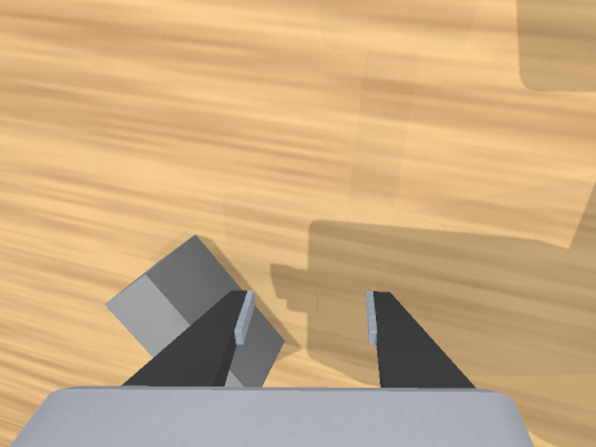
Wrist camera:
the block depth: 12.3 cm
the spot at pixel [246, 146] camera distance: 12.6 cm
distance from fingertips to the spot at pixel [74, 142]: 10.5 cm
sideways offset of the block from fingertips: left 4.1 cm
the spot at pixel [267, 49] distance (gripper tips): 7.8 cm
